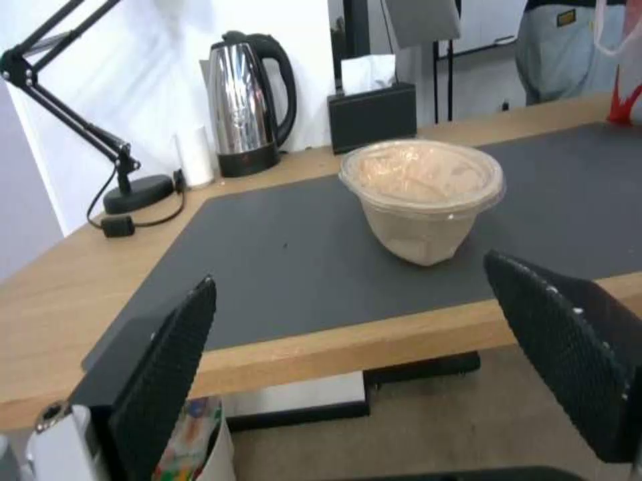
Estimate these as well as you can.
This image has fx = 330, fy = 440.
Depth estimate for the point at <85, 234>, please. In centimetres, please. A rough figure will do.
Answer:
Depth: 60 centimetres.
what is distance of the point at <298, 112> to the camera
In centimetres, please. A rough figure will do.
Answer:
About 85 centimetres.
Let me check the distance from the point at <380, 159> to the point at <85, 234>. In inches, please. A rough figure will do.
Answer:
Somewhere around 22 inches.
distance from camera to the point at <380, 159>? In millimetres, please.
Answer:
Somewhere near 425 millimetres.
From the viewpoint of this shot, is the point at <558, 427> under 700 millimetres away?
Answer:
No.
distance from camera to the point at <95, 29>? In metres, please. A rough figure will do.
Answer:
It's roughly 0.79 metres from the lens.
